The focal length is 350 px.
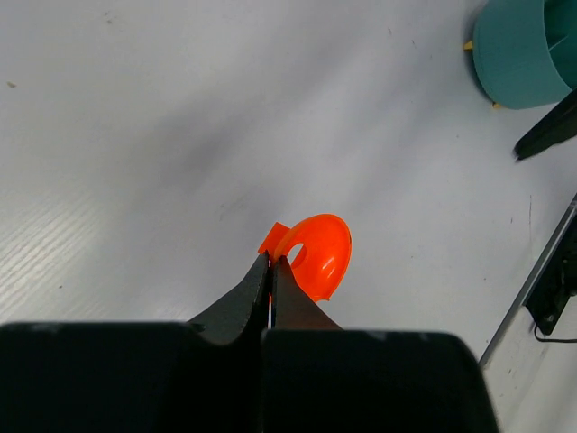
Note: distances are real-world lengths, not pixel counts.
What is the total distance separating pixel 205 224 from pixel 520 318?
0.472 meters

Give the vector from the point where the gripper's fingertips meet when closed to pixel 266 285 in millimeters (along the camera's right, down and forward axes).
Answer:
(-1, 3, -37)

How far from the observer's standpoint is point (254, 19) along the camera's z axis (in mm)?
310

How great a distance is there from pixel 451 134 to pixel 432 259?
153 millimetres

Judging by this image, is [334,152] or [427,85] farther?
[427,85]

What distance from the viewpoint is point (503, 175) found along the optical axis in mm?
477

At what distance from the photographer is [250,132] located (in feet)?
1.022

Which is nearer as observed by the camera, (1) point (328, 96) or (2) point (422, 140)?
(1) point (328, 96)

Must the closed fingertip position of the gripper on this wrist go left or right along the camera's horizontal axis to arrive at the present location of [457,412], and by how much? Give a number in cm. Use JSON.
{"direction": "right", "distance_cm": 2.0}

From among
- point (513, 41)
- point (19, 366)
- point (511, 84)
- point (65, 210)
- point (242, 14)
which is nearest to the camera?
point (19, 366)

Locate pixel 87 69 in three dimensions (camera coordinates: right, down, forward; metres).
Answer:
(-0.145, -0.109, 0.254)

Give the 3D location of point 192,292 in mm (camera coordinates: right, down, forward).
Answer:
(-79, 62, 293)

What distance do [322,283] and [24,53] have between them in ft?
0.828

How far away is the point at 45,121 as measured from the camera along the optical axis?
244 millimetres

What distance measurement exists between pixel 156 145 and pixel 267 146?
9.5 centimetres

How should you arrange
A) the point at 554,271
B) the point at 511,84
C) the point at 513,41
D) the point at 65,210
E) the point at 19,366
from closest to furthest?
the point at 19,366, the point at 65,210, the point at 513,41, the point at 511,84, the point at 554,271

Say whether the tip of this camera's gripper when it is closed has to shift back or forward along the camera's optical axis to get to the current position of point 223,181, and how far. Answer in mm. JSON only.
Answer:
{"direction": "forward", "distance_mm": 153}

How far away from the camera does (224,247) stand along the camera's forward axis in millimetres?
304

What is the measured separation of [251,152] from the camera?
31.3cm

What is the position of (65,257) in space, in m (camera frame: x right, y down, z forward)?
(-0.160, 0.028, 0.251)

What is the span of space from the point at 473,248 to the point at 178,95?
39.5 cm

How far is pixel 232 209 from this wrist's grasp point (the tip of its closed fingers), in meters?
0.165

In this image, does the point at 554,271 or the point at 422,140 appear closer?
the point at 422,140

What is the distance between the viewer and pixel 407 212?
39.9 centimetres

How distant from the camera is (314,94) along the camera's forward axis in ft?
1.113

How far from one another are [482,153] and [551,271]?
0.742 feet

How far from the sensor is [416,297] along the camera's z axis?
0.410m
